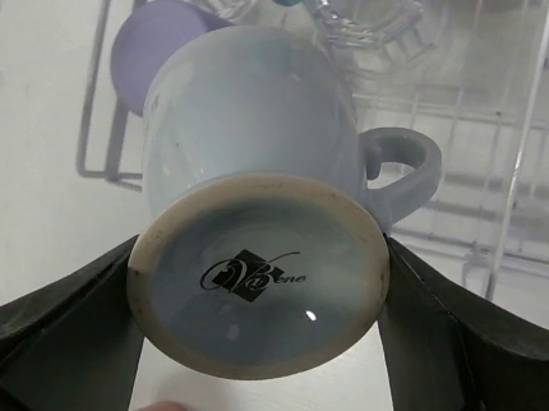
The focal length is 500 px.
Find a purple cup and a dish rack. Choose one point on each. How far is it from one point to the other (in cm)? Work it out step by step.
Purple cup: pixel (161, 26), depth: about 24.4 cm
Dish rack: pixel (547, 98), depth: about 34.2 cm
Gap in the image plane: about 24.1 cm
Depth gap = 34.2 - 24.4 = 9.8 cm
Distance = sqrt(gap in the image plane^2 + depth gap^2) = sqrt(24.1^2 + 9.8^2) = 26.0 cm
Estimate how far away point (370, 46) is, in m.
0.257
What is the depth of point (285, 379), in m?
0.406
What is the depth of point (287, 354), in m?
0.133
